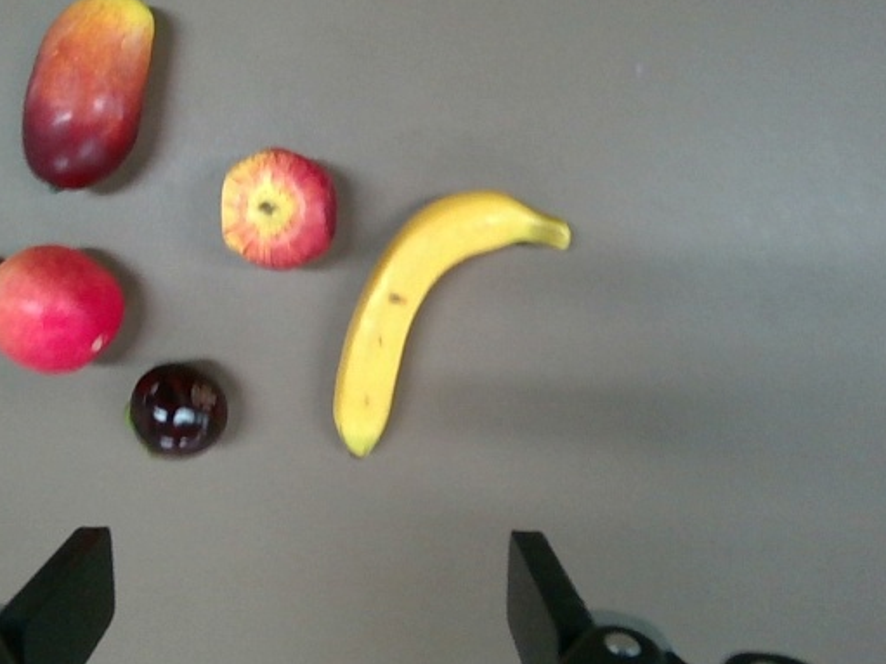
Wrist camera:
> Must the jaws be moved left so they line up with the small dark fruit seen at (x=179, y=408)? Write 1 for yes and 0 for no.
1
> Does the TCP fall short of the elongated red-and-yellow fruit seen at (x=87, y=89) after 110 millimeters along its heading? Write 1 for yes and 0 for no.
1
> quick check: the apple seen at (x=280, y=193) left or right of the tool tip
left
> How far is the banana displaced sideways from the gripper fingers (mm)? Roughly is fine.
right: 75 millimeters
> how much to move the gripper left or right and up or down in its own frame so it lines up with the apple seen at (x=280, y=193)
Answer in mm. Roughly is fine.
left: 30 millimeters; up: 109 millimeters
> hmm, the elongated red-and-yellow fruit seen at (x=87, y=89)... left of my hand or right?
left
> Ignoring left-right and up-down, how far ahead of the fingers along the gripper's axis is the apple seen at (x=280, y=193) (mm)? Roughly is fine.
214 millimeters
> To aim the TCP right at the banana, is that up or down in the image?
up
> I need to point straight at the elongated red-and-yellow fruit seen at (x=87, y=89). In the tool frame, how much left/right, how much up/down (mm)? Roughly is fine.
left: 140 millimeters; up: 169 millimeters
